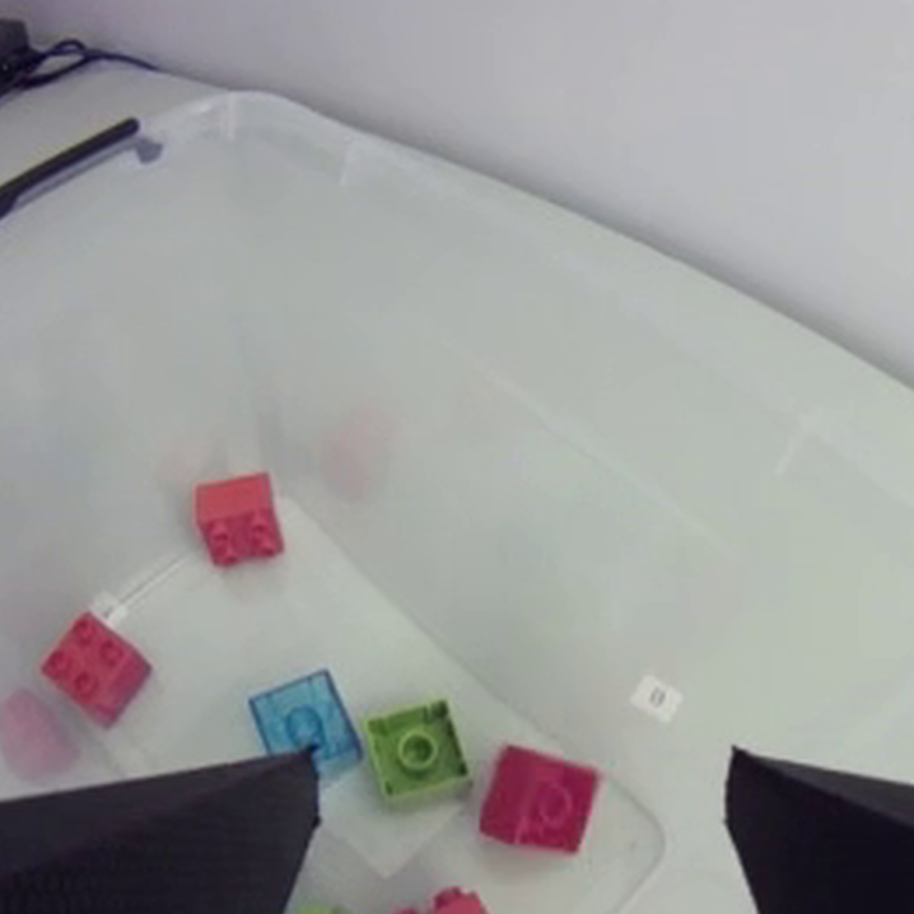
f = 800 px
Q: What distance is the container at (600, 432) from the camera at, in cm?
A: 19.4 cm
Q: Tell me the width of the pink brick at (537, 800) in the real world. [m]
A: 0.036 m
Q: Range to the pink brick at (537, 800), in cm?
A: 26.0 cm
